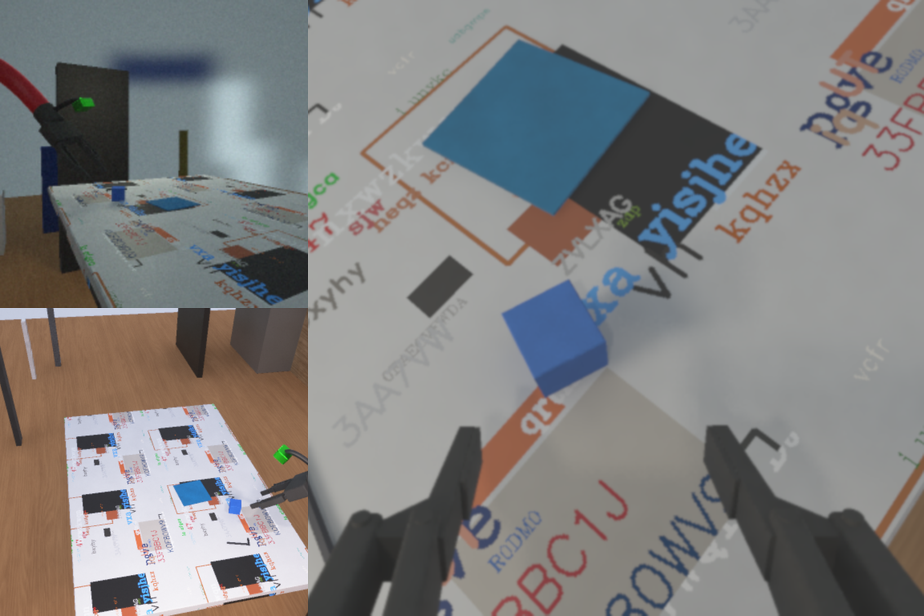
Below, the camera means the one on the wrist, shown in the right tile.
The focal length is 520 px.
<question>Moving forward 0.3 metres along where it's aimed, does the hand stay short of the tile near x=536, y=124?
(A) Yes (B) No</question>
<answer>(B)</answer>
<question>Forward distance along the gripper's pointing direction, fingertips to the hex key near x=308, y=502?
(A) 0.006 metres (B) 0.045 metres (C) 0.012 metres (D) 0.023 metres</question>
<answer>(B)</answer>
<question>how much to move the arm left or right and up or down so it lines up with the cube near x=558, y=337</question>
<answer>0.011 metres to the left; 0.013 metres up</answer>
<question>With 0.1 metres more along my pointing direction, would I still be short of the cube near x=558, y=337?
(A) No (B) Yes</question>
<answer>(A)</answer>
